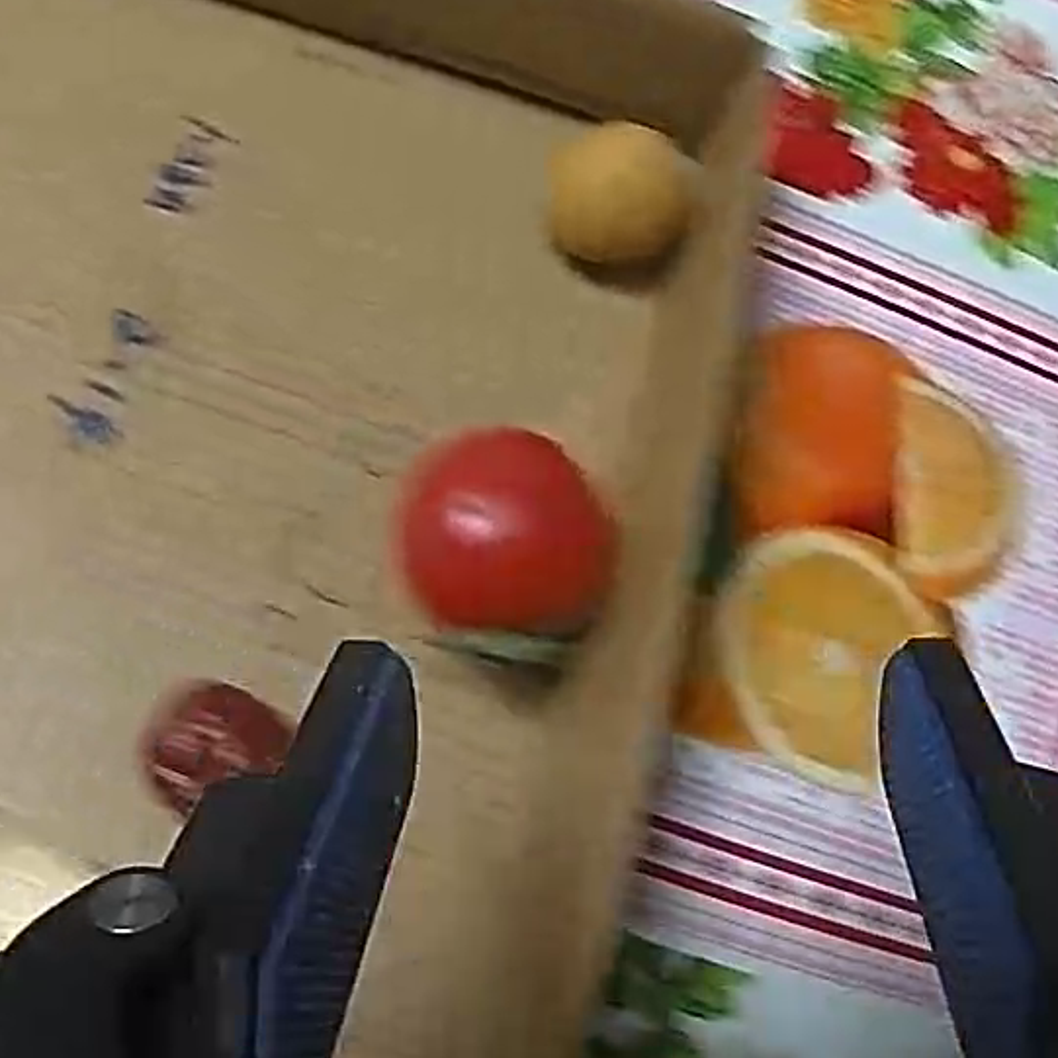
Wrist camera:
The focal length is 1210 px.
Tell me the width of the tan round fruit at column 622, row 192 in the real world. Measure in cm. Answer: 2.7cm or so.
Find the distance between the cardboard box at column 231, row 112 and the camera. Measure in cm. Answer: I'd estimate 22.7cm.
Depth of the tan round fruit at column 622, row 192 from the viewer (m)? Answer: 0.219m, roughly.
